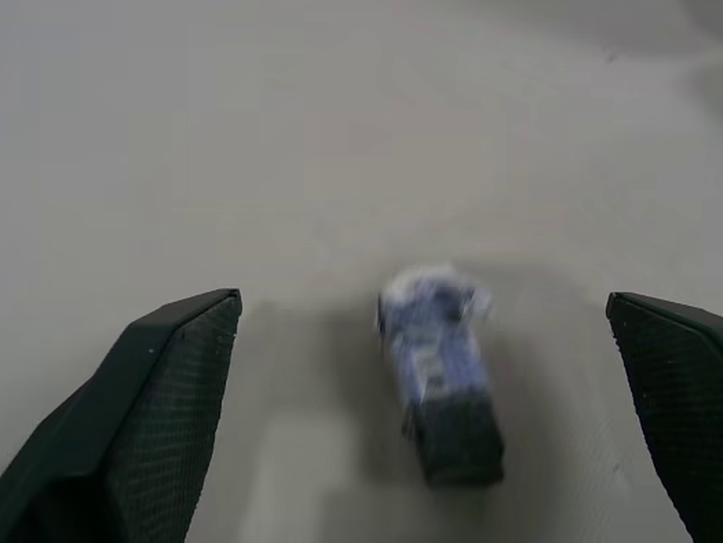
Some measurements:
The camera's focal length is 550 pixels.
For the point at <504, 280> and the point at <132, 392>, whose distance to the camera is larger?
The point at <504, 280>.
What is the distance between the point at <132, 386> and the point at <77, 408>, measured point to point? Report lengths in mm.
6 mm.
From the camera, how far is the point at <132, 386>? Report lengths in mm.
65 mm.
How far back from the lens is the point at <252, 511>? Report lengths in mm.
93 mm.
